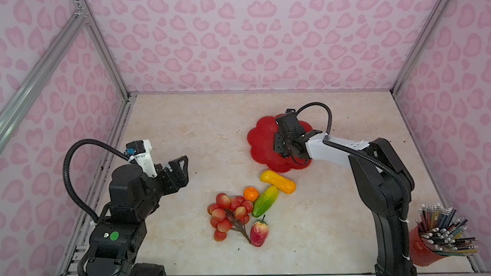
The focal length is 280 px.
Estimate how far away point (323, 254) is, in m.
0.816
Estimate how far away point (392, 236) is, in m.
0.596
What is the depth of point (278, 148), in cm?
94.7
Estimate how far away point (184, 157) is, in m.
0.719
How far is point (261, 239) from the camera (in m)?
0.815
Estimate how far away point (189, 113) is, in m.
1.174
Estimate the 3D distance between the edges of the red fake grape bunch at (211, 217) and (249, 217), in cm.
11.5
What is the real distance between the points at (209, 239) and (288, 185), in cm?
29.2
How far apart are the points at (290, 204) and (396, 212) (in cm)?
38.5
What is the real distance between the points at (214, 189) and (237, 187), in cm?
7.8
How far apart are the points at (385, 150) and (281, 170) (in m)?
0.413
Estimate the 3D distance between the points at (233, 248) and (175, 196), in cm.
25.1
